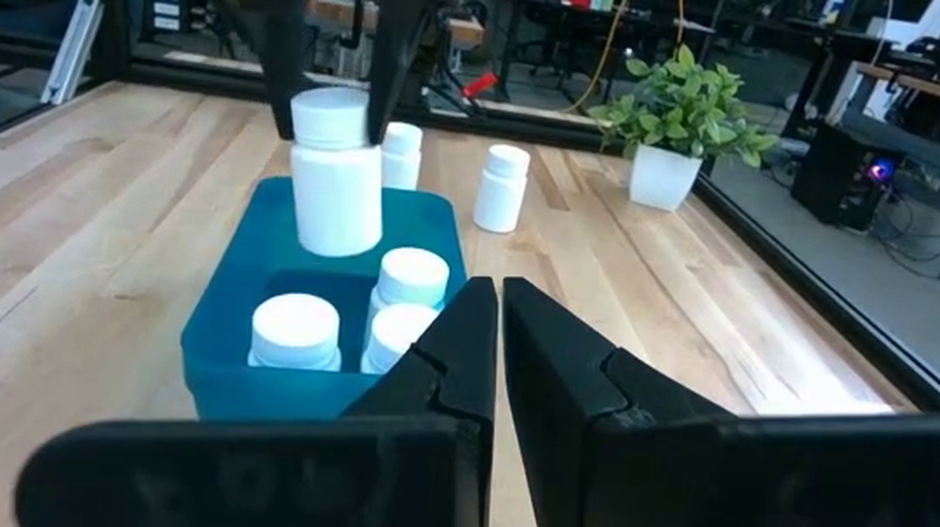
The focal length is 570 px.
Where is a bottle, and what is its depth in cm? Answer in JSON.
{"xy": [333, 159], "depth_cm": 23.4}
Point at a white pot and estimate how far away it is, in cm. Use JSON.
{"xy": [662, 176], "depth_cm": 59.1}
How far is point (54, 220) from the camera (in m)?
0.39
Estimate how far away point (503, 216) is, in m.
0.49
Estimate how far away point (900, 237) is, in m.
3.11
